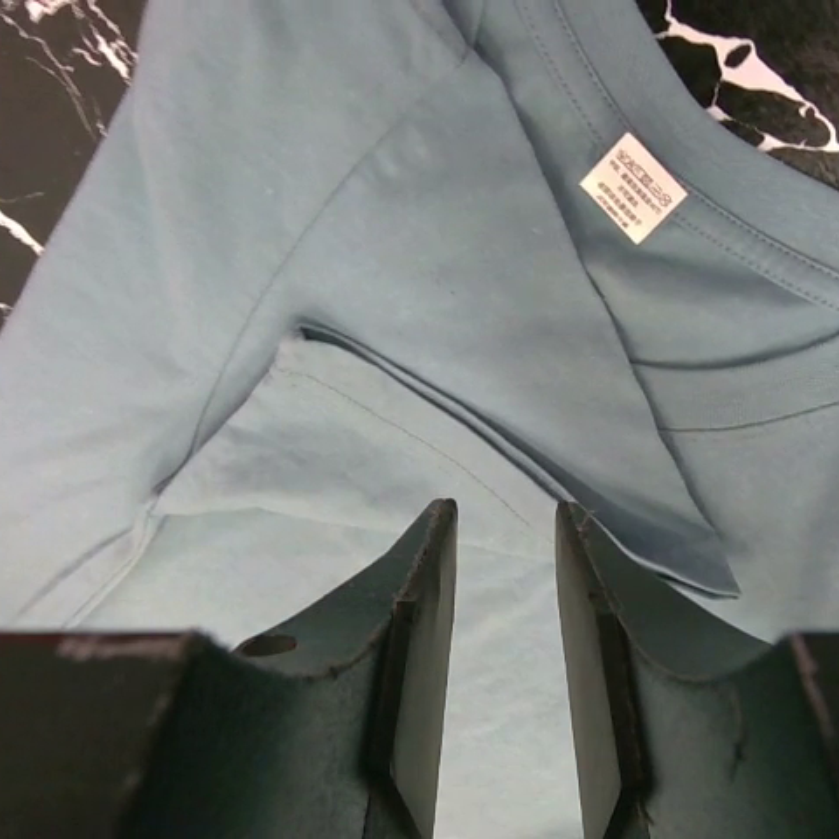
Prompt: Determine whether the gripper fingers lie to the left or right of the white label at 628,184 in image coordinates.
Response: left

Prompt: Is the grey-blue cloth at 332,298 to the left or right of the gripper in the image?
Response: left

